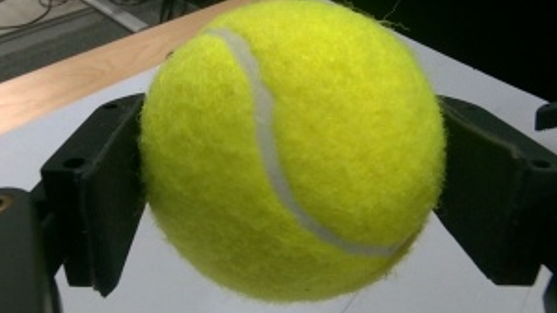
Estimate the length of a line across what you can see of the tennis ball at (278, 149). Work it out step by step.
Physical size ~ 5.4 cm
Edge pixels: (142, 149), (444, 149)
Size in pixels = 444 - 142 = 302 px
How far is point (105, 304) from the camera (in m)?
0.25
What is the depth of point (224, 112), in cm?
6.1
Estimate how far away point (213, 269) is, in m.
0.07
